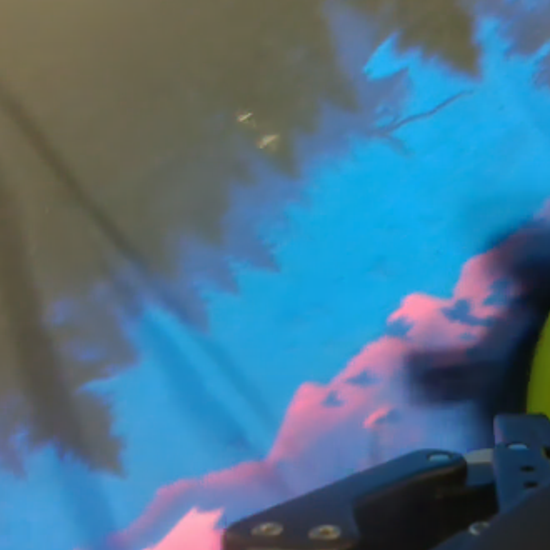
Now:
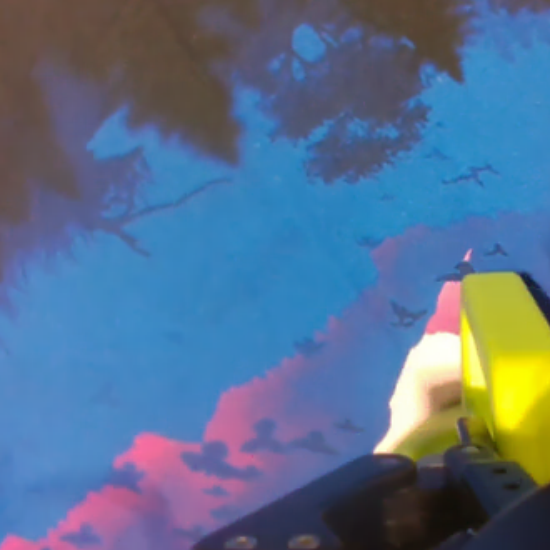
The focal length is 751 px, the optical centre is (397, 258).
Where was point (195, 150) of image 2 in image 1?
[447, 68]
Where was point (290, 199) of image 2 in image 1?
[521, 103]
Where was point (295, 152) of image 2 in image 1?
[526, 66]
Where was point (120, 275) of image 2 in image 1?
[390, 170]
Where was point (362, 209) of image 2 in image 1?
out of view
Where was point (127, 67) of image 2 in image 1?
[393, 3]
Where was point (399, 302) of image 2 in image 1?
out of view
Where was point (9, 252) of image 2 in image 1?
[303, 155]
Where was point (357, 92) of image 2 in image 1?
out of view
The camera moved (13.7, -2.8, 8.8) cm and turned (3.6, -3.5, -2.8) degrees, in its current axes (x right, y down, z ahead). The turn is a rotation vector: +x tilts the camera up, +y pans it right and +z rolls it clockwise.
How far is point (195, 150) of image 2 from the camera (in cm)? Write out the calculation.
Same point in image 1: (447, 68)
Lens distortion: small
Corrected for the turn = (447, 68) rotated by (-3.6, 3.5, 2.8) degrees = (500, 120)
Disparity in x = 500 - 195 = 305 px
Pixels from centre = 500 - 397 = 103 px
Depth = (focal length * move right - pixels from centre * move ahead) / disparity = (751 * 13.7 - 103 * 8.8) / 305 = (10288.7 - 906.4) / 305 = 9382.3 / 305 = 30.8 cm
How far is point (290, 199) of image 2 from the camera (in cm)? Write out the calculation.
Same point in image 1: (521, 103)
Lens distortion: small
Corrected for the turn = (521, 103) rotated by (-3.6, 3.5, 2.8) degrees = (573, 157)
Disparity in x = 573 - 290 = 283 px
Pixels from centre = 573 - 397 = 176 px
Depth = (focal length * move right - pixels from centre * move ahead) / disparity = (751 * 13.7 - 176 * 8.8) / 283 = (10288.7 - 1548.8) / 283 = 8739.9 / 283 = 30.9 cm
